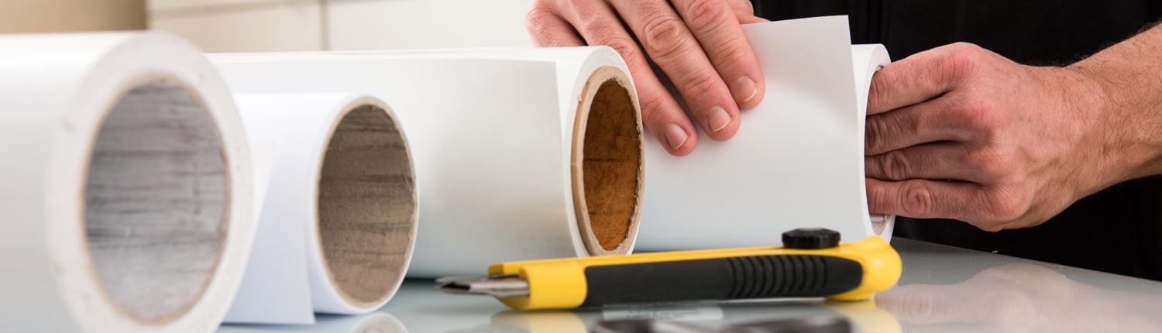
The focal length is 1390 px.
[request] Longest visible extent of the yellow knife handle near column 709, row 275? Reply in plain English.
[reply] Roughly 6.0 in.
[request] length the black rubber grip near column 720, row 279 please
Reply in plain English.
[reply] I'd say 4.0 in.
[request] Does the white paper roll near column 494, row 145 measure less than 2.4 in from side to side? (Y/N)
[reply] N.
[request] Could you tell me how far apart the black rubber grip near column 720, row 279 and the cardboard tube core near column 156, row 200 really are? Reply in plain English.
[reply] Best guess: 7.9 in.
